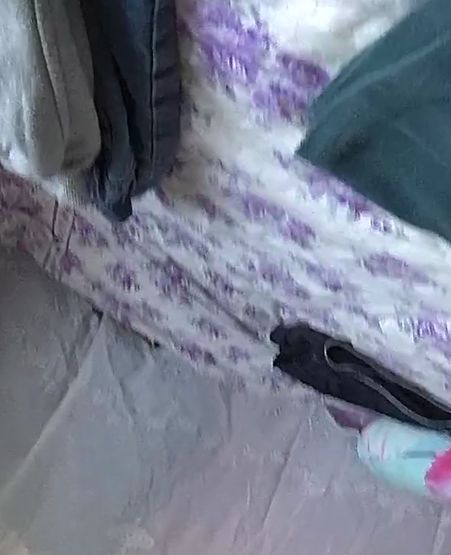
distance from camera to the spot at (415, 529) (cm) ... 98.9
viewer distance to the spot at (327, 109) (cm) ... 13.8
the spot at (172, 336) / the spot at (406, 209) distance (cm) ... 68.1
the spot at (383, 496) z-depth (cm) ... 98.6
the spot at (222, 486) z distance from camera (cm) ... 91.1
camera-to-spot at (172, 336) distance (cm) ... 81.4
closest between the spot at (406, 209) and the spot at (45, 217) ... spot at (406, 209)
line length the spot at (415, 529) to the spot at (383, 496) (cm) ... 14.2
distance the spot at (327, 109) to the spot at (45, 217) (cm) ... 68.2
